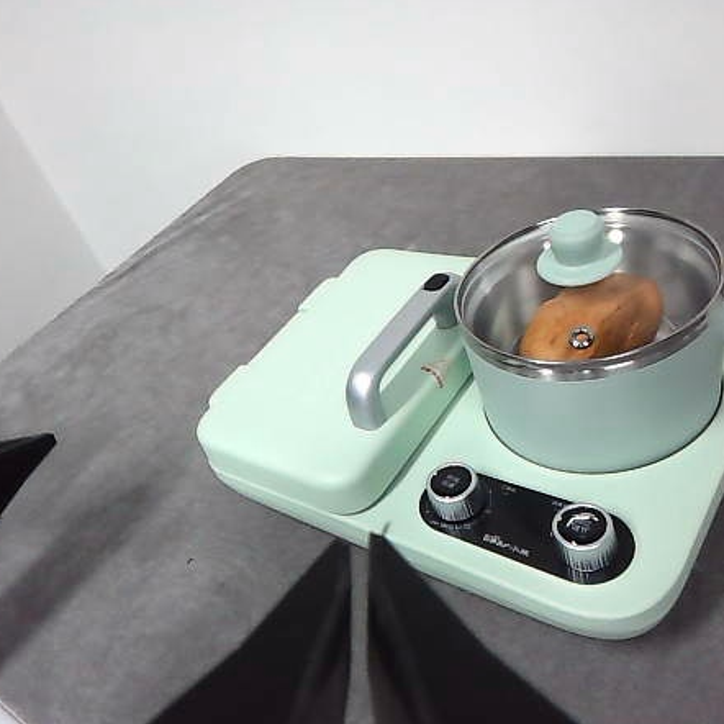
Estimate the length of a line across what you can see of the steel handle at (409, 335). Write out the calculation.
True size ≈ 13.0 cm
Edges: (350, 418), (454, 275)
Apparent size = sqrt((454 - 350)^2 + (418 - 275)^2) = 177 px
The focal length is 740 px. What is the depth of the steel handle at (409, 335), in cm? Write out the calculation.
Depth = focal length * true size / apparent size = 740 * 13.0 / 177 = 54.4 cm
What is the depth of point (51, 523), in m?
0.671
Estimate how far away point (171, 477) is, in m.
0.665
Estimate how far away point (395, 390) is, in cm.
50.1
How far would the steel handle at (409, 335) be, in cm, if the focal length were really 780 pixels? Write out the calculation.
Depth = focal length * true size / apparent size = 780 * 13.0 / 177 = 57.3 cm
